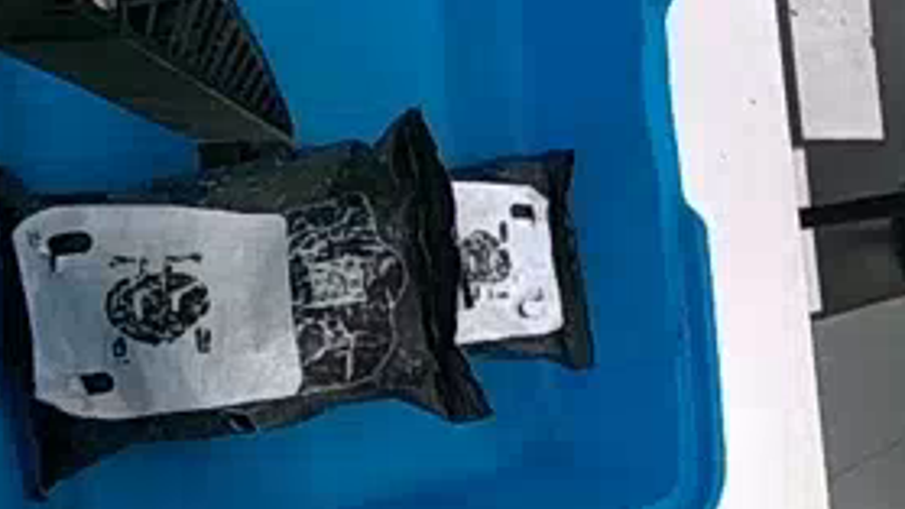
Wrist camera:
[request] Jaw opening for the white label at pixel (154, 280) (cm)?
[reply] Approx. 6.4 cm.
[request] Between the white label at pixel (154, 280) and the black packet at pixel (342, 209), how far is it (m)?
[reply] Approx. 0.051 m.
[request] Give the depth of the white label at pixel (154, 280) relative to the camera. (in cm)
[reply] Approx. 17.9 cm.
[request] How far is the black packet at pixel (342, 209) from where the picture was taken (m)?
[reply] Approx. 0.194 m.
